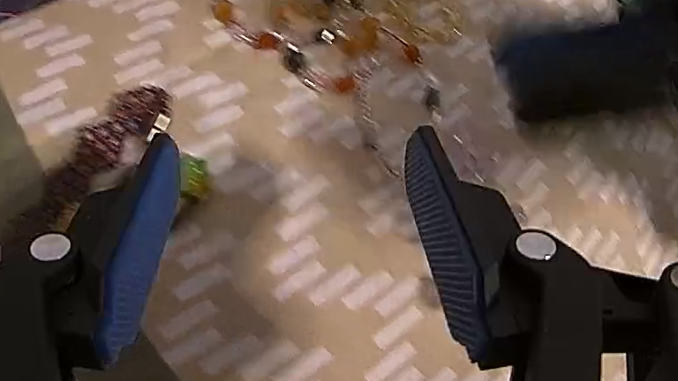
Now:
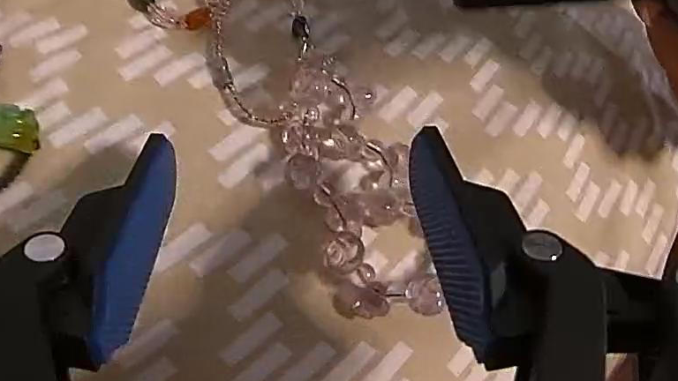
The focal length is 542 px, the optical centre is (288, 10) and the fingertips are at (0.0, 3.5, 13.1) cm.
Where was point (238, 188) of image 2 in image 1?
[384, 235]
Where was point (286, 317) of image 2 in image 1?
[420, 346]
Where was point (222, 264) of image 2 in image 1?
[368, 300]
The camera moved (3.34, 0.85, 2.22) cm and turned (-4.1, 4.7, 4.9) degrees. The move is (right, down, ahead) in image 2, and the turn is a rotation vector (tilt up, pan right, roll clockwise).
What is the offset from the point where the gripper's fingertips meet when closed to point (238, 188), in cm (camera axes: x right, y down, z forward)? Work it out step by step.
Match in image 1: (384, 235)
Lens distortion: too large to triangulate
Estimated depth ≈ 13.2 cm
Right of the camera ≈ -1.3 cm
Down from the camera ≈ 4.5 cm
From the fingertips = (right, down, depth) − fingertips = (-1.3, 4.5, 13.2) − (0.0, 3.5, 13.1) = (-1.3, 1.0, 0.1) cm
Between the fingers? maybe
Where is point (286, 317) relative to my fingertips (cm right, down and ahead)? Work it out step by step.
Match in image 1: (420, 346)
Lens distortion: too large to triangulate
Estimated depth ≈ 11.2 cm
Right of the camera ≈ -0.1 cm
Down from the camera ≈ 7.2 cm
From the fingertips = (right, down, depth) − fingertips = (-0.1, 7.2, 11.2) − (0.0, 3.5, 13.1) = (-0.1, 3.7, -1.9) cm
Between the fingers? no
